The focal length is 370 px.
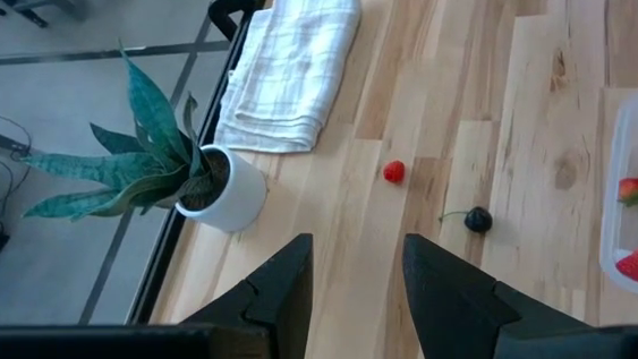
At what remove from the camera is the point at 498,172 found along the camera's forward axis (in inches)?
15.05

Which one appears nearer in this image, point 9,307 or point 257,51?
point 257,51

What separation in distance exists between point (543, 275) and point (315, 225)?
248 millimetres

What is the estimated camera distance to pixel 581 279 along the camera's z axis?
31.6 cm

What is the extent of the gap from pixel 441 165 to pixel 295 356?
0.369 metres

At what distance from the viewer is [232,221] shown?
1.560 feet

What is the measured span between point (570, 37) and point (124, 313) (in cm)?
190.8

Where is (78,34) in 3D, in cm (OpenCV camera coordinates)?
(-185.2, -111.7, 289.4)

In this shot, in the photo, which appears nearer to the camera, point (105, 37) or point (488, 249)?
point (488, 249)

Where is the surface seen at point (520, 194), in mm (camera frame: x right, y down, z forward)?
(205, 15, 365)

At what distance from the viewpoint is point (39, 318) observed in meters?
1.930

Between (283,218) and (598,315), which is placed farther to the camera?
(283,218)

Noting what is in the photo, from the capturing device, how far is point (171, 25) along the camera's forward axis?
2414 mm

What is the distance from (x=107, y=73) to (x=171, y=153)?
100.00 inches

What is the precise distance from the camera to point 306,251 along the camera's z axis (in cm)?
9.1

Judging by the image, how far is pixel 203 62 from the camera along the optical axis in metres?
2.113

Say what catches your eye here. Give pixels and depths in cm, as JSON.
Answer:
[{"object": "white cloth", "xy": [289, 78], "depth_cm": 53.2}, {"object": "potted plant", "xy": [181, 176], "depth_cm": 39.4}]

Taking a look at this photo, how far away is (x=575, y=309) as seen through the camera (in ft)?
1.018
